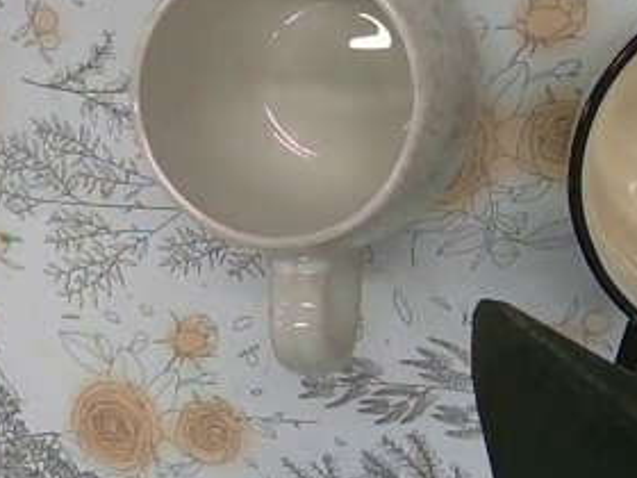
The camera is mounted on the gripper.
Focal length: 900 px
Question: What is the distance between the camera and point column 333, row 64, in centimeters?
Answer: 29.2 cm.

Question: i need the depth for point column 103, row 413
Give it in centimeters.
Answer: It's 36.2 cm away.

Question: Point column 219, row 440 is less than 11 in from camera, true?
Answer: nope

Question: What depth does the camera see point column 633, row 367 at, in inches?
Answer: Close to 9.2 in.

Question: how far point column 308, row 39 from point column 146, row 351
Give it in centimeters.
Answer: About 14.0 cm, straight-line.

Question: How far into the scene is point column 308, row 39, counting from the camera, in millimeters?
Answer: 291 mm from the camera.

